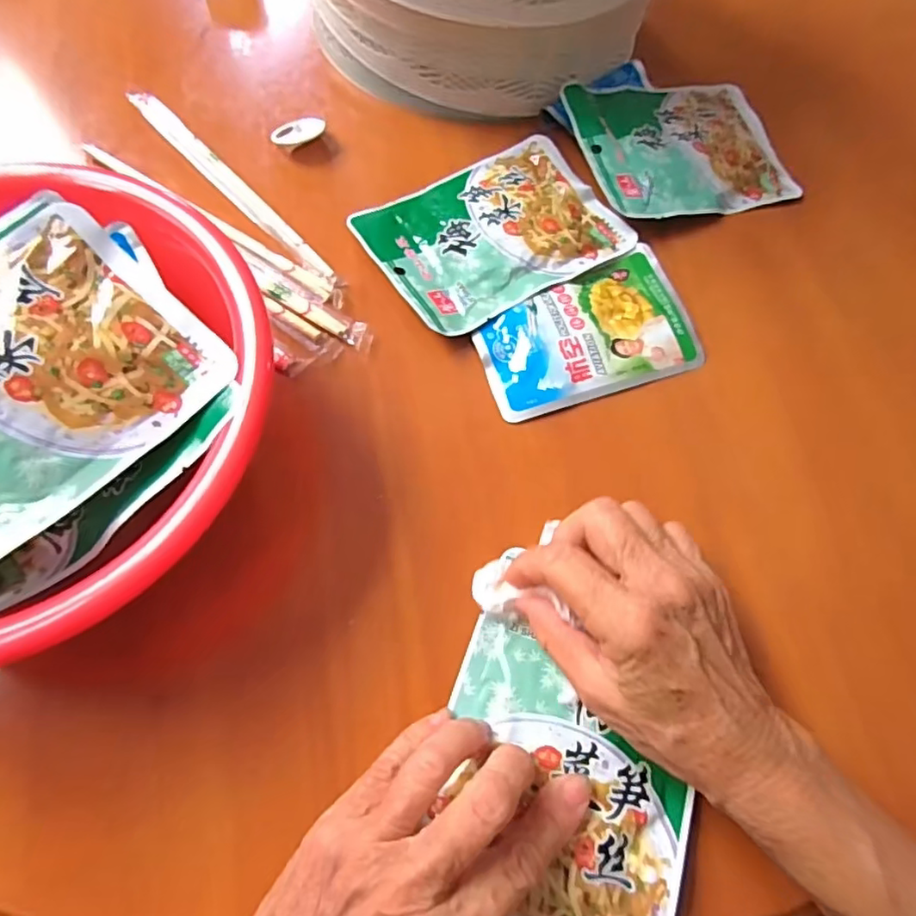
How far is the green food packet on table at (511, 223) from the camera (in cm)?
37.2
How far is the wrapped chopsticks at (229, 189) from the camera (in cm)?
37.7
